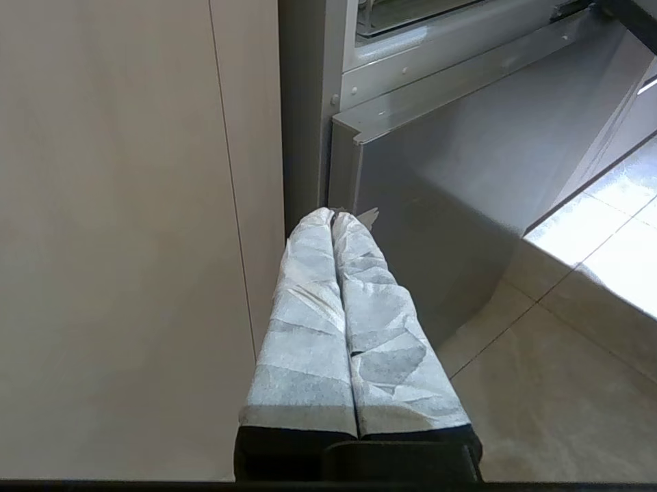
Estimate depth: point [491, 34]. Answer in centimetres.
61.4 cm
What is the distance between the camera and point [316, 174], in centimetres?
51.7 cm
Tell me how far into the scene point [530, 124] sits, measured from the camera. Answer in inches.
28.1 in
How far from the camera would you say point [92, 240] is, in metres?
0.388 m
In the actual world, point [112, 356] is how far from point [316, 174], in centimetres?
31.7 cm
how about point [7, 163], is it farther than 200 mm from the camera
Yes
